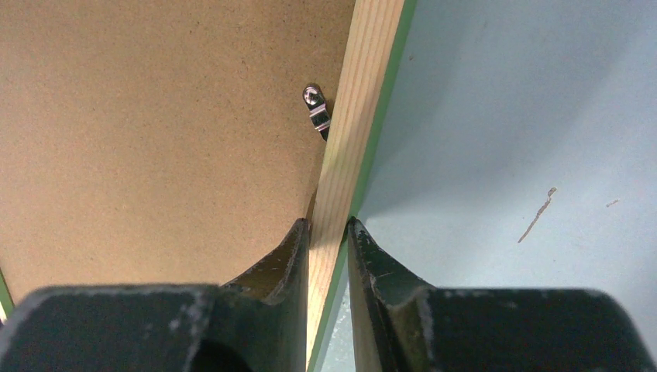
Tell me whether the spot at (80, 197) is closer to the camera than the spot at (619, 52).

no

Say whether the spot at (344, 25) is located less than 30 centimeters from the camera that shot this.

yes

Looking at this photo, is the spot at (232, 270) or the spot at (522, 106) farther from where the picture was taken? Answer in a sentence.

The spot at (232, 270) is farther.

Along the viewing direction, how far away is the spot at (68, 218)? A rough figure will do. Answer in a sentence.

Its depth is about 23 centimeters.

distance from camera to the spot at (366, 265)? A rough figure will do. Answer in a sentence.

It's roughly 9 centimeters from the lens.

